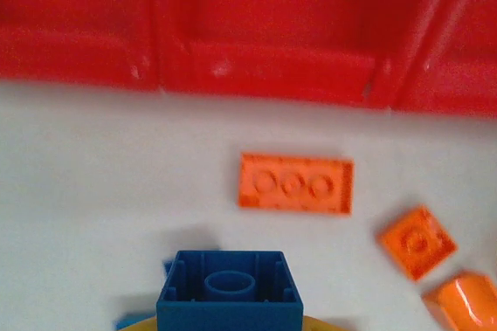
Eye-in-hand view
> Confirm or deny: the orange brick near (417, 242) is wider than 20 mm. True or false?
true
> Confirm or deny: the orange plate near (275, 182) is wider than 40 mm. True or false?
false
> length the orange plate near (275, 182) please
64 mm
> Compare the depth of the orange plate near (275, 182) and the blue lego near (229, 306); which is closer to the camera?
the blue lego
